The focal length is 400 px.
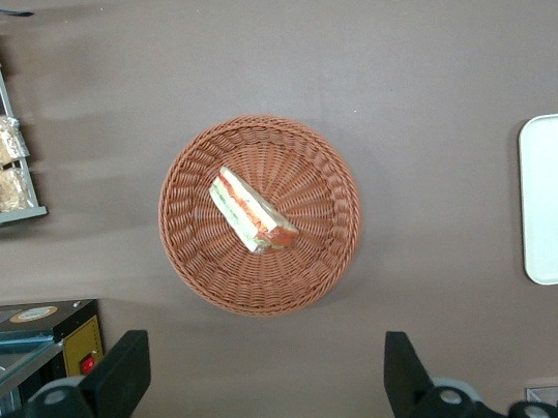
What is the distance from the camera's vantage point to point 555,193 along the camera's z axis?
59.9cm

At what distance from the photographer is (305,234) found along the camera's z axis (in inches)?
24.59

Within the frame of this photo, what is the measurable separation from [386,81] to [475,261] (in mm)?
316

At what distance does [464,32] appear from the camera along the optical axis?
58.3 centimetres

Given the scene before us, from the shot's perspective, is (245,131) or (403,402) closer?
(403,402)

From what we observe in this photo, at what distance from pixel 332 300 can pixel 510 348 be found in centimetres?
30.4

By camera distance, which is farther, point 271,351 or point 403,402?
point 271,351

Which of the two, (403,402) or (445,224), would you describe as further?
(445,224)

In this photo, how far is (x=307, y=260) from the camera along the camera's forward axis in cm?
62.5

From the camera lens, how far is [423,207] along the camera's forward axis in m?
0.62

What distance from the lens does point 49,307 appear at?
0.65 m

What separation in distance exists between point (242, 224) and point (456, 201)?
1.105ft

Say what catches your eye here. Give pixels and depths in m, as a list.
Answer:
- basket [189, 256]: 0.620 m

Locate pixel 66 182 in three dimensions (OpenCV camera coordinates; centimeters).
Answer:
(-33.6, -4.2, 65.2)

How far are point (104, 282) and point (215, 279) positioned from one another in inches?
7.65

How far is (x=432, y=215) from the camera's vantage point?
0.62 metres

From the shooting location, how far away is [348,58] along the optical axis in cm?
59.9

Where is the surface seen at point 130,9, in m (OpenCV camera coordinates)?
(-0.222, -0.300, 0.612)
